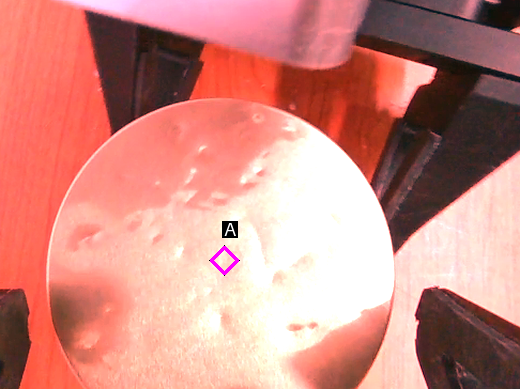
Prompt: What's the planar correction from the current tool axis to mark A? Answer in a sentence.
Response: Along its own axes, the gripper should go toward mark A by 0 millimetres to the right and 9 millimetres up.

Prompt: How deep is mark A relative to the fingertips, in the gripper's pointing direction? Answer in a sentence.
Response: Moving straight along its axis, the tool tip reaches the level of mark A after 9 millimetres.

